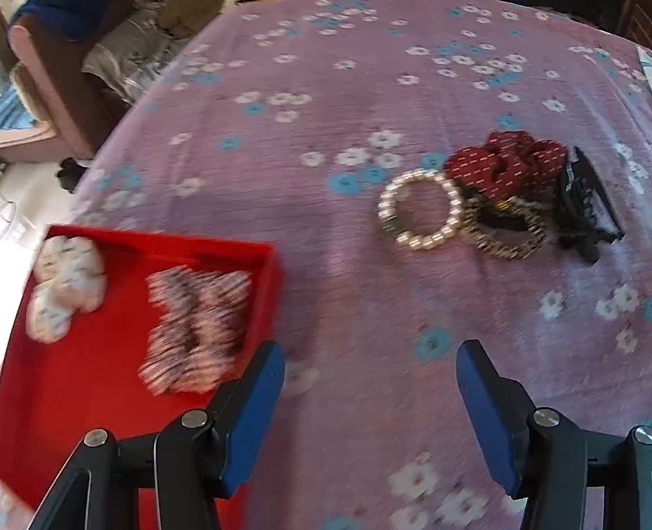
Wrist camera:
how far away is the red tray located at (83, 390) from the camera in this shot Estimated at 21.9cm.
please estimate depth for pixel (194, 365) Around 19.5cm.
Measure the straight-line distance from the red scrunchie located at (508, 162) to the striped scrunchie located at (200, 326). My estimate is 22.2cm.
